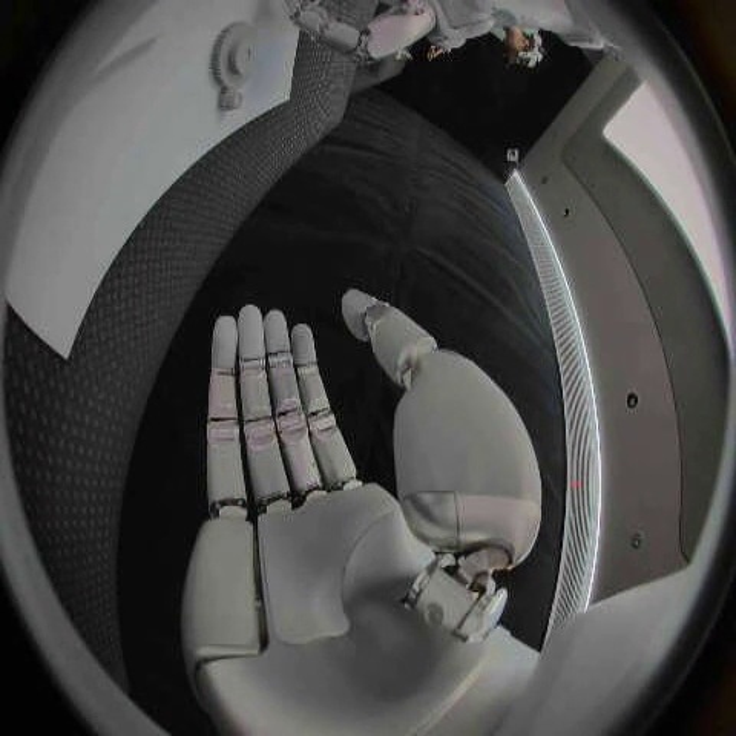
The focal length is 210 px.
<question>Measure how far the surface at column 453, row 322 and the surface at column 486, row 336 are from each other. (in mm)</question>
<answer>219</answer>
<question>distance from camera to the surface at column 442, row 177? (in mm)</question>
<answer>1201</answer>
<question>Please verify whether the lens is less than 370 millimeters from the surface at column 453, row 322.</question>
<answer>nope</answer>
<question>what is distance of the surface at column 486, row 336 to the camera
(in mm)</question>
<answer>884</answer>
